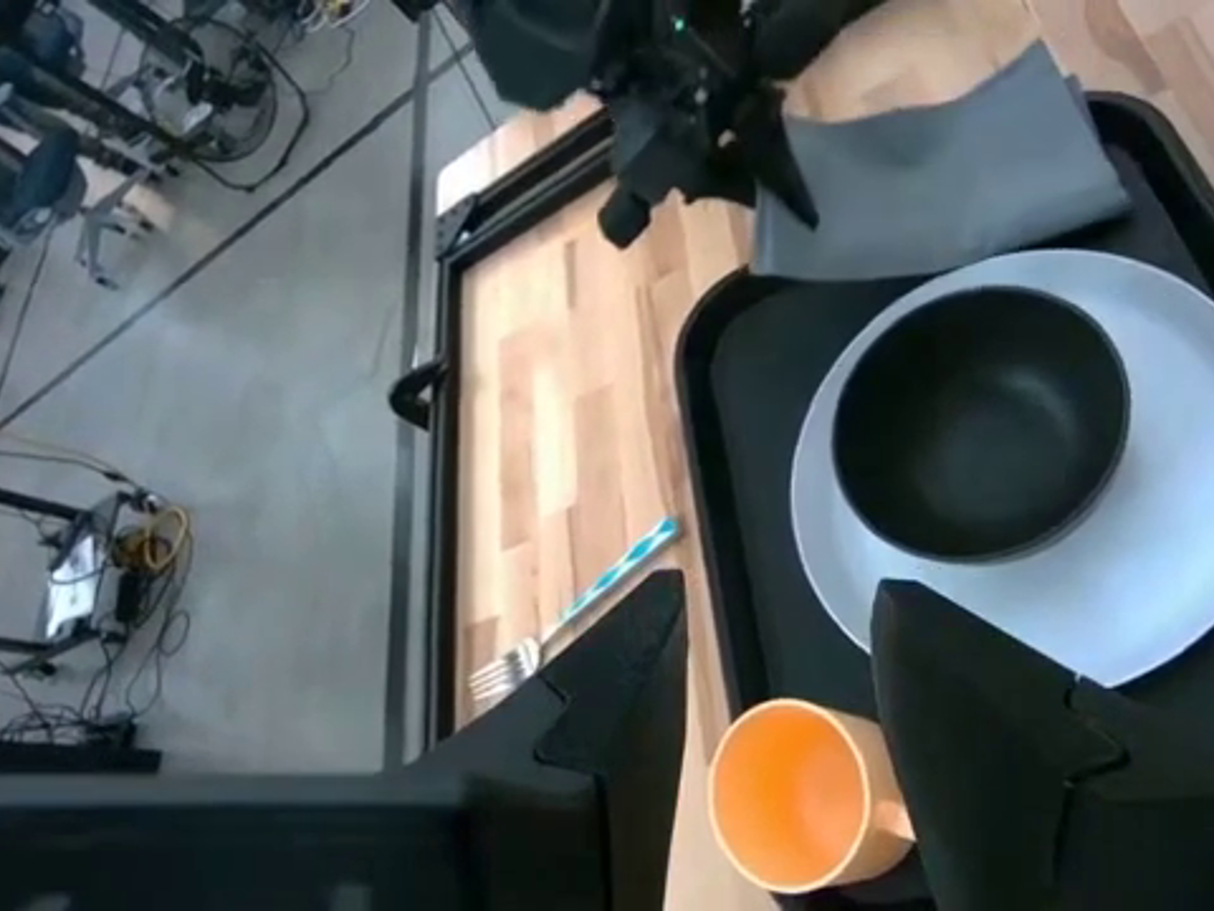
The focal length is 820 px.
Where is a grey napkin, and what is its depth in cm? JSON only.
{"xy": [964, 178], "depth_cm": 54.5}
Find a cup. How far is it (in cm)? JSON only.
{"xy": [808, 811], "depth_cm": 44.2}
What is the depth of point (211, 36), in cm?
392.6
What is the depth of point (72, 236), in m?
4.535
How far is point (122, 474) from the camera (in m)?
3.222
